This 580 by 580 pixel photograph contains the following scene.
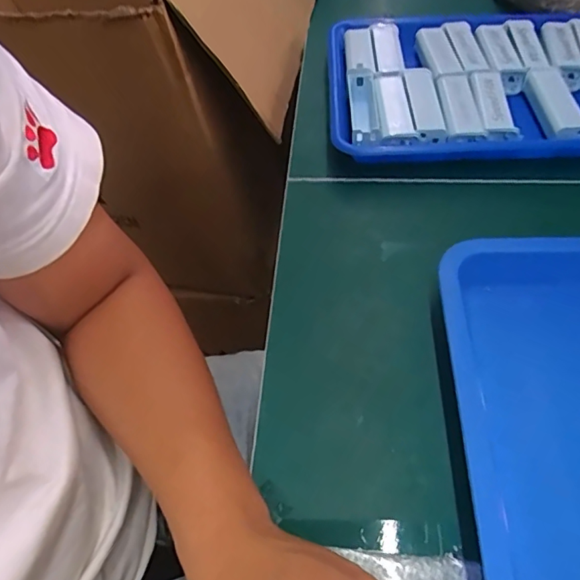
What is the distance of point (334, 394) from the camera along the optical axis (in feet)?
1.06

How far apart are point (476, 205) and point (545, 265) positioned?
11.4 cm

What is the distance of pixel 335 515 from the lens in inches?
10.97

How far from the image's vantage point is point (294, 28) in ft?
2.01

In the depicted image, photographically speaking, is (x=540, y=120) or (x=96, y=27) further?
(x=540, y=120)

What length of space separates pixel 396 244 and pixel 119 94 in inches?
12.04

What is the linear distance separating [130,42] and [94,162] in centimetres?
17.3

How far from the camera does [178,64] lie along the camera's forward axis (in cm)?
45.2

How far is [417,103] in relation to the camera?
18.72 inches

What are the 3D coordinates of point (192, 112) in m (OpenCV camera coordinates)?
(-0.092, -0.169, 0.491)

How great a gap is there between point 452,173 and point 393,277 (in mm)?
135

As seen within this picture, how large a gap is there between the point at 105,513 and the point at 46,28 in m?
0.40

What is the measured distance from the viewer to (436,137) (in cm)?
45.1

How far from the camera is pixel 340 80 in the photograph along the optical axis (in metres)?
0.53

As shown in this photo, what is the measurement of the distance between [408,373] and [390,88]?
31.4cm

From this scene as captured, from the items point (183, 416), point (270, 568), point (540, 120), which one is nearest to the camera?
point (270, 568)

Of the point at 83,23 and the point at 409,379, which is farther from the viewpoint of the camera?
the point at 83,23

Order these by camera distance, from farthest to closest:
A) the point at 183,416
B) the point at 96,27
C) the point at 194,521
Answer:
the point at 96,27 → the point at 183,416 → the point at 194,521

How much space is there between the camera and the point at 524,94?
1.651 feet

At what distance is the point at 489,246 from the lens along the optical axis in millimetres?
356

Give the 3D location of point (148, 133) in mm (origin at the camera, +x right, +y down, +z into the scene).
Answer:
(-144, -160, 530)

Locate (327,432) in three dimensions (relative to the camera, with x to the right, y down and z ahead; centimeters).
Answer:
(2.5, 9.3, 30.7)

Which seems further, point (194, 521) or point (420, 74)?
point (420, 74)
